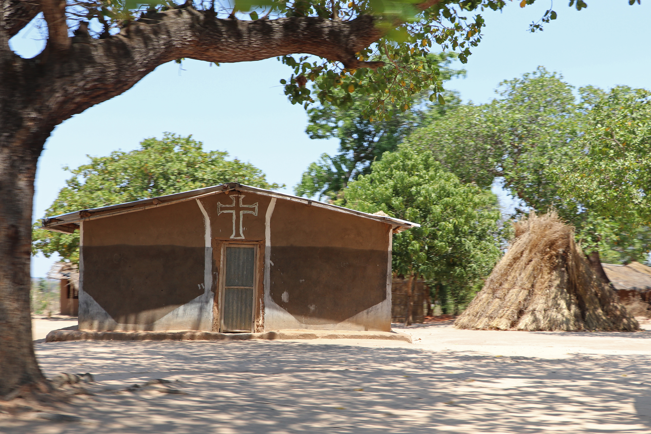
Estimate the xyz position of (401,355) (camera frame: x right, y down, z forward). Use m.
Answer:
(1.20, 2.21, 10.26)

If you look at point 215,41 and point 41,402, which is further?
point 215,41

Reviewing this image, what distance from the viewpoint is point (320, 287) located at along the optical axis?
1336 centimetres

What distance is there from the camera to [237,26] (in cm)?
600

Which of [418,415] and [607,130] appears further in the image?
[607,130]

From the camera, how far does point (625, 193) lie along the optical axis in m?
18.0

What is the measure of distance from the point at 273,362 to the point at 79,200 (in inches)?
612

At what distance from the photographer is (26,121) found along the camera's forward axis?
498cm

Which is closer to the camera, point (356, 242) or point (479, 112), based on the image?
point (356, 242)

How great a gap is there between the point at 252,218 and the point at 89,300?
3697mm

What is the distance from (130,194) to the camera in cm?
2292

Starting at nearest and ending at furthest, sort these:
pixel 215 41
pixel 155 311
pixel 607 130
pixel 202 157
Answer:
pixel 215 41 < pixel 155 311 < pixel 607 130 < pixel 202 157

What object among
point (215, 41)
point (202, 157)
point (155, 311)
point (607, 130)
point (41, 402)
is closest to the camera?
point (41, 402)

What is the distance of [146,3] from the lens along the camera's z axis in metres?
2.48

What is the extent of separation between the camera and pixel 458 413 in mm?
5582

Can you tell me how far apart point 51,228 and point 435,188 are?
12.7 meters

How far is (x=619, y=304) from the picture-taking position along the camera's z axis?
61.4 feet

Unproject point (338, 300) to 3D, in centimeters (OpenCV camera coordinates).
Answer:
(27, 175, 1344)

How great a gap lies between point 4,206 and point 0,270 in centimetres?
48

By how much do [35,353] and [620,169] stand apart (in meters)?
16.6

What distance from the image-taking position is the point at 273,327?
43.5 ft

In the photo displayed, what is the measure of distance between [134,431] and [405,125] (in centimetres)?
3136

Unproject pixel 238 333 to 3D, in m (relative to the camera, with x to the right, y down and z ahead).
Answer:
(-1.76, 2.37, 12.96)
